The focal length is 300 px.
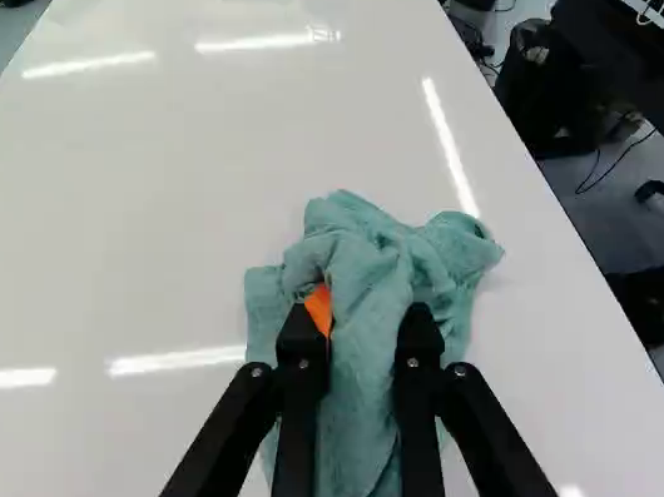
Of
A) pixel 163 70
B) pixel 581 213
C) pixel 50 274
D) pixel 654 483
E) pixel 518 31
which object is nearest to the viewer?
pixel 654 483

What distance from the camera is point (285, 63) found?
0.36 meters

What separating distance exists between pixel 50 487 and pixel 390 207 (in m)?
0.29

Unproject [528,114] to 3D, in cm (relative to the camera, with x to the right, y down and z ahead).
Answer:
(74.9, -51.4, 107.4)

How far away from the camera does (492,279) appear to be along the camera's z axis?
21.9 centimetres

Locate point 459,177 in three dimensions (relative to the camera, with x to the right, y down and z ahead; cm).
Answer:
(11.7, -6.6, 26.5)

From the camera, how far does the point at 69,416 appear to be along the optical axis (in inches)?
7.94

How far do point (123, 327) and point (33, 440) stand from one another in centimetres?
8.0

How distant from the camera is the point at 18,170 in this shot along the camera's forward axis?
310 mm

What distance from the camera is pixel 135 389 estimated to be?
20.6 cm

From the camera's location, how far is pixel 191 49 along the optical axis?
391mm

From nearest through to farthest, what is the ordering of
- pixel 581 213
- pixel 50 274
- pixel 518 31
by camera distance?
pixel 50 274, pixel 518 31, pixel 581 213

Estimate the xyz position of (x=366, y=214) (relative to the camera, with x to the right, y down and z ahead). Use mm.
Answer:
(26, -25, 222)

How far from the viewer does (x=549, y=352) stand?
0.19 meters

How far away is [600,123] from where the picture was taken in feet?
3.77

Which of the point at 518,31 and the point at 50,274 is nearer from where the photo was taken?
the point at 50,274

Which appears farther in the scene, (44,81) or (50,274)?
(44,81)

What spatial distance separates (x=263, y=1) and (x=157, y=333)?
477 mm

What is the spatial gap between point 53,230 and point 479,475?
0.35 m

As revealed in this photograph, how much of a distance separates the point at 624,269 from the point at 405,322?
1.31m

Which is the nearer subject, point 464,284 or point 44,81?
point 464,284

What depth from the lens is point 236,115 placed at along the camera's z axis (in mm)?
325

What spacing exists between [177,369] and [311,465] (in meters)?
0.15
